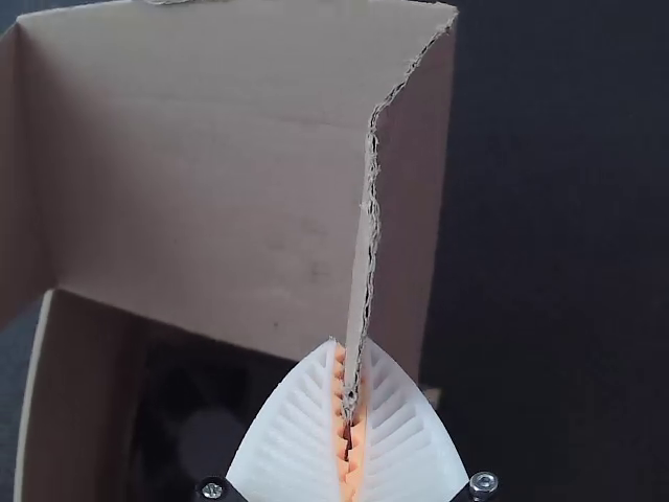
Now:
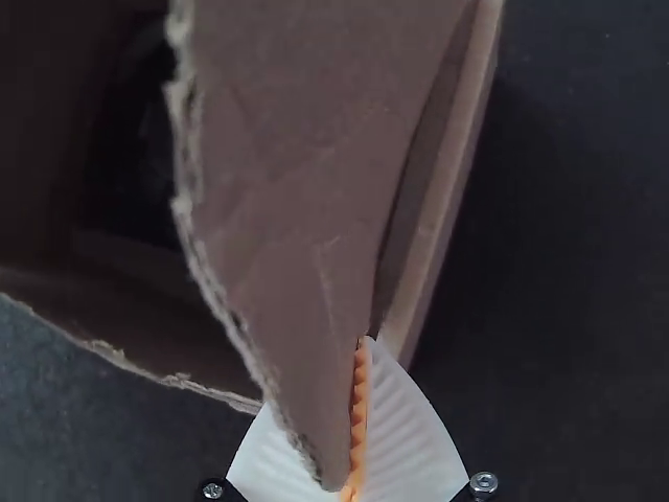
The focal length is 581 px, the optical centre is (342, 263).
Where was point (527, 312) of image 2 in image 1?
out of view
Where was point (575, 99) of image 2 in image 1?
[503, 406]
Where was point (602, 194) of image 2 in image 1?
[522, 476]
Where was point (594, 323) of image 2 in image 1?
out of view
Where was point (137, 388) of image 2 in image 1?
out of view
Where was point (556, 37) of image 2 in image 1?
[491, 353]
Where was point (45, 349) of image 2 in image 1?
out of view
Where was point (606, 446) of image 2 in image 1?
out of view
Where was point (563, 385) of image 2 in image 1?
out of view
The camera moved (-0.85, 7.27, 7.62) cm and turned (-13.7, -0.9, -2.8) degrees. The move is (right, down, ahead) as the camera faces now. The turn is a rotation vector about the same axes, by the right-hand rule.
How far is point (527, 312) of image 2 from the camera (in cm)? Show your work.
Same point in image 1: out of view, so can't triangulate
Depth ≈ 20.2 cm
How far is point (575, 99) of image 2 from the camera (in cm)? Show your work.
Same point in image 1: (503, 406)
Lens distortion: too large to triangulate
Depth ≈ 19.8 cm
